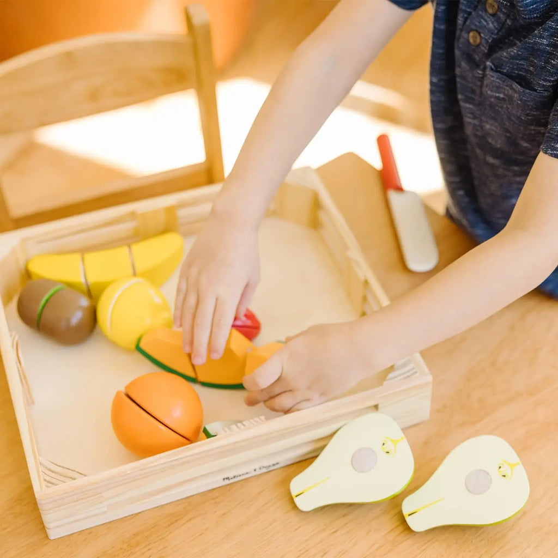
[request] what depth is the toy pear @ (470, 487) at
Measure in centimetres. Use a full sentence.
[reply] The toy pear @ (470, 487) is at a depth of 74.3 centimetres.
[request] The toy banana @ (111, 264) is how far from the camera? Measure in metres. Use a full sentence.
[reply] The toy banana @ (111, 264) is at a depth of 0.893 metres.
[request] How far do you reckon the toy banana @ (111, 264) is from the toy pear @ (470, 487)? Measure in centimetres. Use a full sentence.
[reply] The straight-line distance between the toy banana @ (111, 264) and the toy pear @ (470, 487) is 34.9 centimetres.
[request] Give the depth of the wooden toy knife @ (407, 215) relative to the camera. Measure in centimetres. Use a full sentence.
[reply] From the lens, the wooden toy knife @ (407, 215) is about 95.5 centimetres away.
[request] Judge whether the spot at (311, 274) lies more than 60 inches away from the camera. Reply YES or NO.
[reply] NO
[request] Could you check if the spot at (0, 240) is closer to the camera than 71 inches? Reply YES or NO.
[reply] YES
